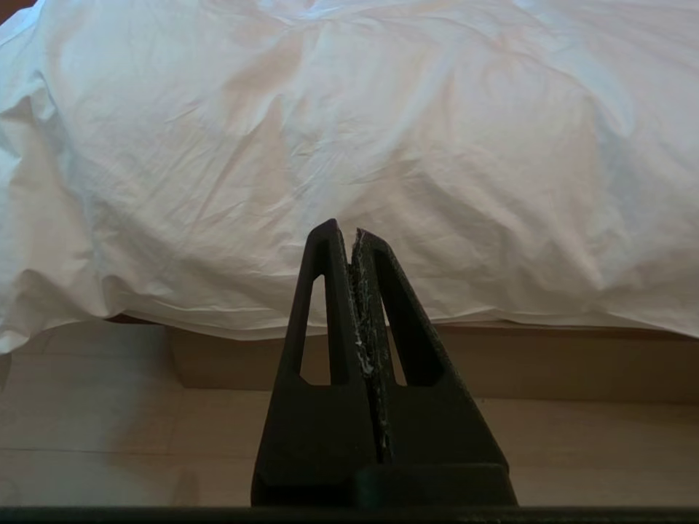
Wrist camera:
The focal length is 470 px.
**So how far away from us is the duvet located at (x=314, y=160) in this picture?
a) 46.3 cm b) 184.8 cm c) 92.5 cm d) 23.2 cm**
a

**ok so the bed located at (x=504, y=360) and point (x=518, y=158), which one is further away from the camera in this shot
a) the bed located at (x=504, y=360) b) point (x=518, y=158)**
a

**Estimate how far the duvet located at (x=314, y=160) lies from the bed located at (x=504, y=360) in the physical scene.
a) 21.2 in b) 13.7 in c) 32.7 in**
a

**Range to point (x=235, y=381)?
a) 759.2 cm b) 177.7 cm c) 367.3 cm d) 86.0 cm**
d

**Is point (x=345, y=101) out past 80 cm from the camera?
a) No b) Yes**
a

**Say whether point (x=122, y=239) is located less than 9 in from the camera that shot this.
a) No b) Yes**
a

